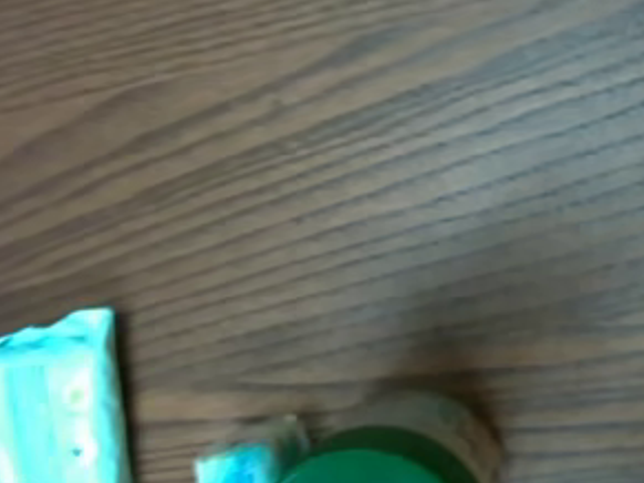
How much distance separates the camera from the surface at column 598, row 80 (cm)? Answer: 24.5
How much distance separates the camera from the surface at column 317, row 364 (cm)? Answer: 27.5
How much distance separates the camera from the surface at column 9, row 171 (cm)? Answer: 31.6
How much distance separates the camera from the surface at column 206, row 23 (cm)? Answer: 29.1
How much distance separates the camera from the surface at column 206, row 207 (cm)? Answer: 28.9
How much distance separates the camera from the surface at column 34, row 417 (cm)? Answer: 28.1
